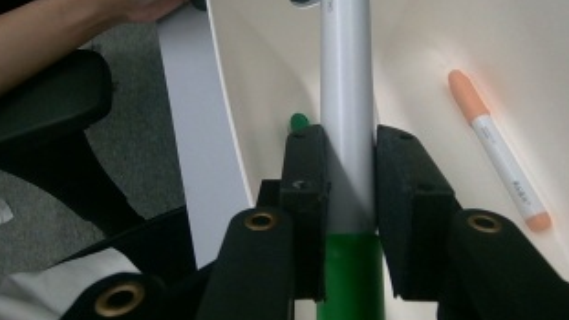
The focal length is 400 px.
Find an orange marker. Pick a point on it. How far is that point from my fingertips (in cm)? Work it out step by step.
Where the fingertips would meet: pixel (340, 151), depth ≈ 11.2 cm
Orange marker: pixel (498, 149), depth ≈ 28.5 cm
Ahead = object depth - fingertip depth = 28.5 - 11.2 = 17.3 cm
Right of the fingertips ≈ 12.8 cm
Down from the fingertips ≈ 0.9 cm
Distance = √(ahead² + right² + down²) = √(17.3² + 12.8² + 0.9²) = 21.5 cm
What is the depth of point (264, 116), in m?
0.27
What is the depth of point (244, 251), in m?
0.06
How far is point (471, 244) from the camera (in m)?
0.06
